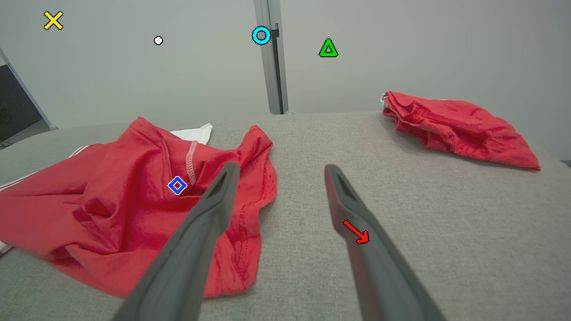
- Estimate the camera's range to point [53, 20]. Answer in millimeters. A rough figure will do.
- 638 millimeters.
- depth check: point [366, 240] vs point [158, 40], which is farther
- Point [158, 40].
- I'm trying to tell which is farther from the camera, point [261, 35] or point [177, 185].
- Point [261, 35].
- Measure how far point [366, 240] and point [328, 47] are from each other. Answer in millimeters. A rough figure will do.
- 623 millimeters.
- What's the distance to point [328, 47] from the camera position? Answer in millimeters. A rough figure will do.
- 590 millimeters.
